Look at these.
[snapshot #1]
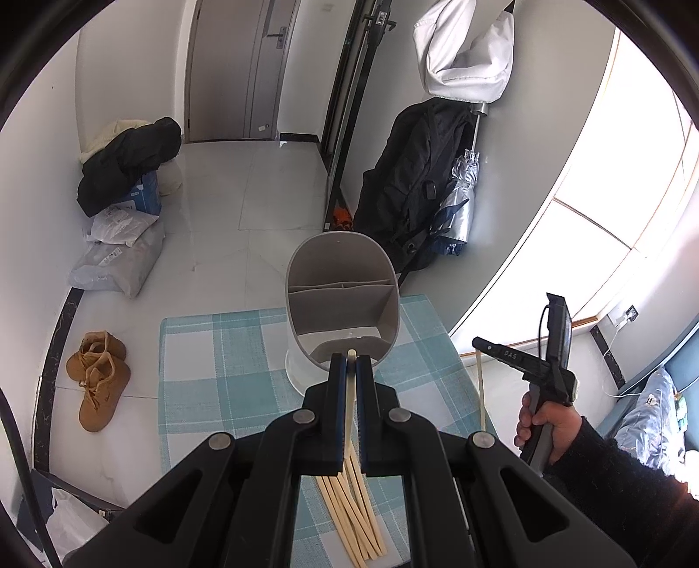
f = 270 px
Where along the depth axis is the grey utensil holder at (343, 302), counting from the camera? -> 268 millimetres.
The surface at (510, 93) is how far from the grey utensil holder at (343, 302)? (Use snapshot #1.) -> The distance is about 511 millimetres.
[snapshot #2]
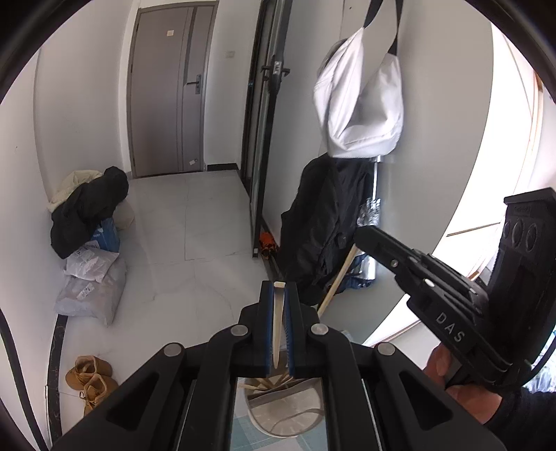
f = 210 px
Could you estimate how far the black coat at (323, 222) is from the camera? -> The depth is 467 millimetres.
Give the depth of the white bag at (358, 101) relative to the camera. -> Depth: 381 millimetres.
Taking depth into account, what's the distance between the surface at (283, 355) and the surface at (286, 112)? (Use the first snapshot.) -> Around 2329 millimetres.
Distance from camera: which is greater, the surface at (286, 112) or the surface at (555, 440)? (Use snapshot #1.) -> That's the surface at (286, 112).
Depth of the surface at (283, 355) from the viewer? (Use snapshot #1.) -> 352 millimetres or so.
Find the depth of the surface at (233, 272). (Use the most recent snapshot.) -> Somewhere near 1120 millimetres.
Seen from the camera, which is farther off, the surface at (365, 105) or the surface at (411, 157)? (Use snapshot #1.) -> The surface at (365, 105) is deeper.
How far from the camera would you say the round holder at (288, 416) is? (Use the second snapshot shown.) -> Roughly 205 millimetres from the viewpoint.
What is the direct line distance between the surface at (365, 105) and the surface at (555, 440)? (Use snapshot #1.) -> Roughly 1233 millimetres.
